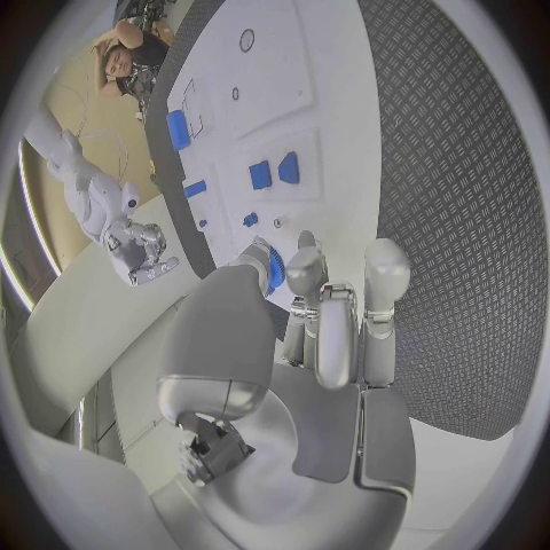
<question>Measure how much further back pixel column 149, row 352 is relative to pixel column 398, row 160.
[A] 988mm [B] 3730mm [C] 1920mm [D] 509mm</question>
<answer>A</answer>
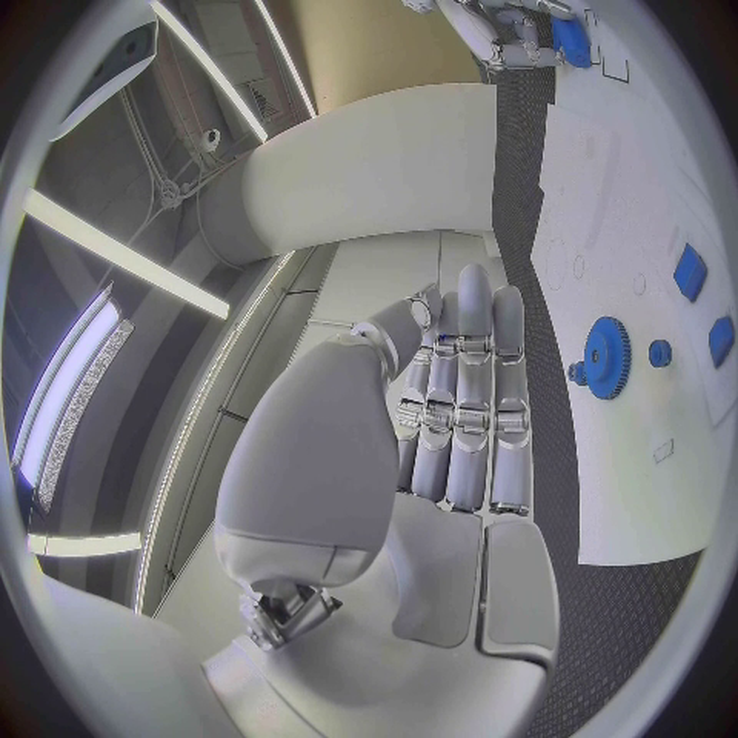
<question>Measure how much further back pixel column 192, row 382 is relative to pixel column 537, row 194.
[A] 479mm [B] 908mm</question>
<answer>B</answer>
